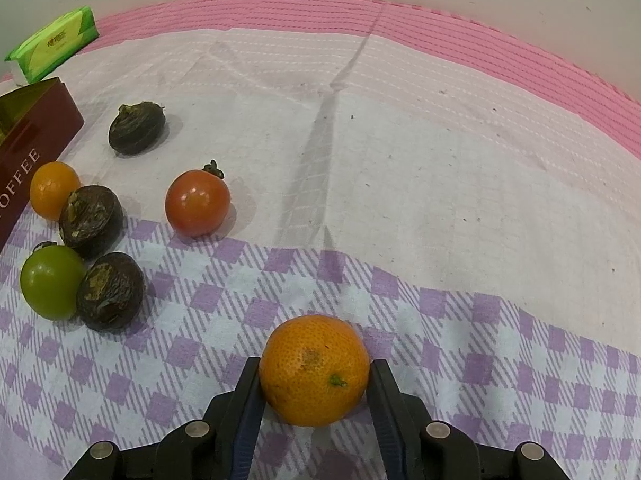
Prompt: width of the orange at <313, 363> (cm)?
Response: 3.6 cm

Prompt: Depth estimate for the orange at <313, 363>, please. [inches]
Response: 3.8 in

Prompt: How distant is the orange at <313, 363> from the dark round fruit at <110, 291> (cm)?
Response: 9.0 cm

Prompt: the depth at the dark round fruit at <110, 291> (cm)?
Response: 11.8 cm

